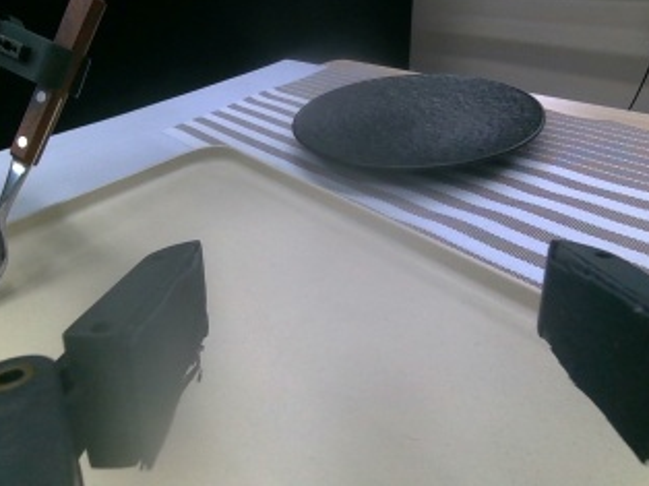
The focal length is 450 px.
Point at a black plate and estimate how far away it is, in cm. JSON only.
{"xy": [416, 120], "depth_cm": 40.4}
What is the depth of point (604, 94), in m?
1.309
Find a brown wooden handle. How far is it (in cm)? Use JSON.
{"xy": [85, 11], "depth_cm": 22.4}
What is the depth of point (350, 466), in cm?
16.3
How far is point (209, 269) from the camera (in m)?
0.267
